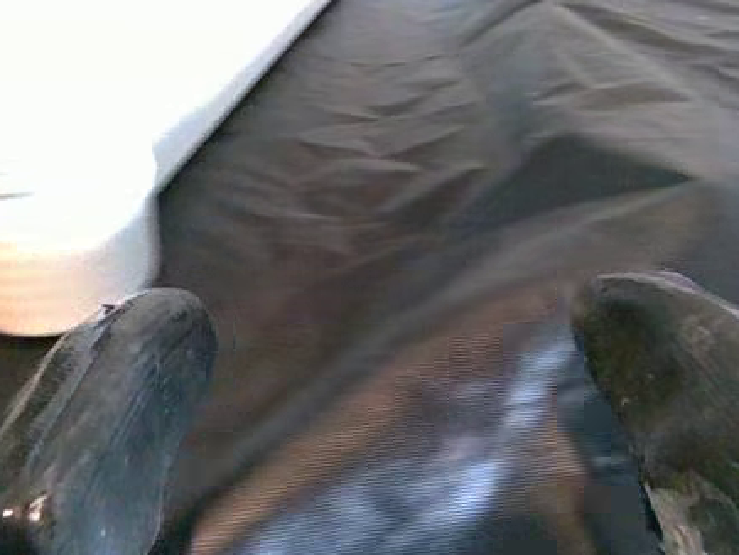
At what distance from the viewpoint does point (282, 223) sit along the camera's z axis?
21.3 centimetres

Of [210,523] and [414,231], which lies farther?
[414,231]

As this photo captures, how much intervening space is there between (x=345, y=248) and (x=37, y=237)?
8.9 cm

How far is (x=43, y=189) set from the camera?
14.2cm

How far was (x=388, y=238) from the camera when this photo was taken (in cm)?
20.9

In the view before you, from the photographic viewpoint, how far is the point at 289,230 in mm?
211

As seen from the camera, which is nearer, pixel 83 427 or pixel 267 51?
pixel 83 427

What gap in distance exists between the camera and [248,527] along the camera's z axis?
120mm

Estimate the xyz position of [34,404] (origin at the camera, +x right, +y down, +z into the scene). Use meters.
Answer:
(-0.035, 0.013, 0.069)

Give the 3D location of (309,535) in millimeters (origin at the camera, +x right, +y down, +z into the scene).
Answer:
(-10, 45, 122)

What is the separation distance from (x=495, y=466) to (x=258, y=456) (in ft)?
0.15

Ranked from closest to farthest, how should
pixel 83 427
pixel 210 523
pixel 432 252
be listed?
pixel 83 427 → pixel 210 523 → pixel 432 252

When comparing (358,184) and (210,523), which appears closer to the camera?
(210,523)

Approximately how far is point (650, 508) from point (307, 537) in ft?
0.19

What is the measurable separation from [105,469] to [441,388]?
0.276 feet

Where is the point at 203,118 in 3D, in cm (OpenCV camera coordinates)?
(-6.1, -5.9, 24.5)

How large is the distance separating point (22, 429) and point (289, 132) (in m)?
0.21

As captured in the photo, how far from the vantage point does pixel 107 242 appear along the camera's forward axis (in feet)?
0.50

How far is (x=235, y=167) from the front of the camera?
239 millimetres

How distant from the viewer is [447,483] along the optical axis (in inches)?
5.13

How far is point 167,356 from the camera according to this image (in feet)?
0.27

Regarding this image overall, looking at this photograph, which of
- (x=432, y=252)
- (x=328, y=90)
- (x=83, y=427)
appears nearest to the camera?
(x=83, y=427)

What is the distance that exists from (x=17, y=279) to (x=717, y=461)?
0.14m
